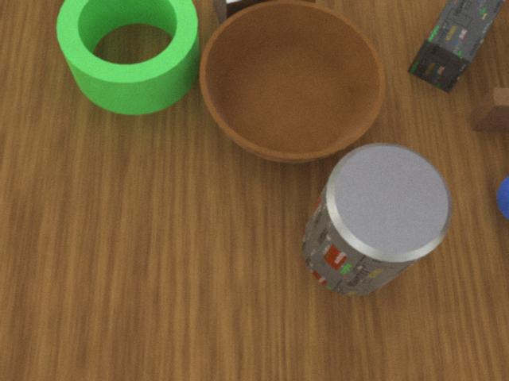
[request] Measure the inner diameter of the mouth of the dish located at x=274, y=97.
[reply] ~13.5 cm.
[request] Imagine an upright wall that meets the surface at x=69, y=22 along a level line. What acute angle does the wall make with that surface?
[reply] ~90°.
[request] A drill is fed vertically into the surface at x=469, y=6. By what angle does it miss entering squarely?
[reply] ~0°.
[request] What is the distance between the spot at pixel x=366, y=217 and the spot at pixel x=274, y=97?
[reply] ~18.1 cm.
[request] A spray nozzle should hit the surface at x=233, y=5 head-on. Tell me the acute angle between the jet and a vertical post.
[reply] ~89°.
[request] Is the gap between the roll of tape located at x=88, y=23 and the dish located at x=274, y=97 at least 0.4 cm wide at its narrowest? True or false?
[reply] True.
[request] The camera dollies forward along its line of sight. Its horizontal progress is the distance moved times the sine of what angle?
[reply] ~22°.
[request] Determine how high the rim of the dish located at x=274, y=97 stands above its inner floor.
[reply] ~3.7 cm.
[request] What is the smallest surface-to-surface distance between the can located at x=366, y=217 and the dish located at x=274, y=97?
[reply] ~2.6 cm.
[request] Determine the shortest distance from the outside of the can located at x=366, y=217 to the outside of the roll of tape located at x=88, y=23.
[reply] ~14.8 cm.
